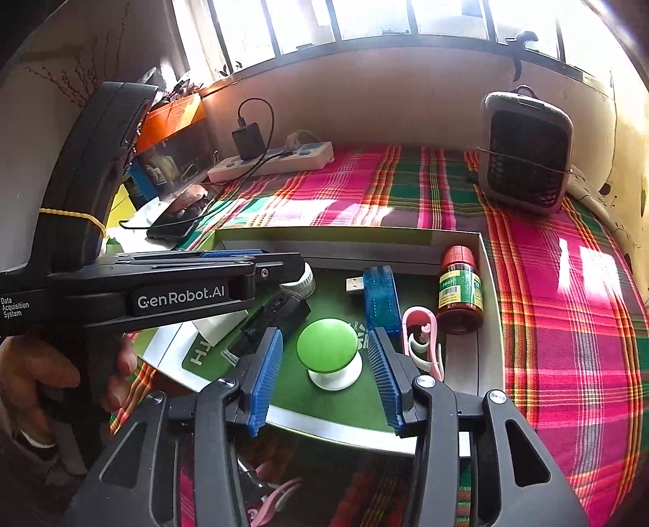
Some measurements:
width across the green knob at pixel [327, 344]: 33 mm
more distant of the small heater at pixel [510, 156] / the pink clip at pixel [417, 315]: the small heater
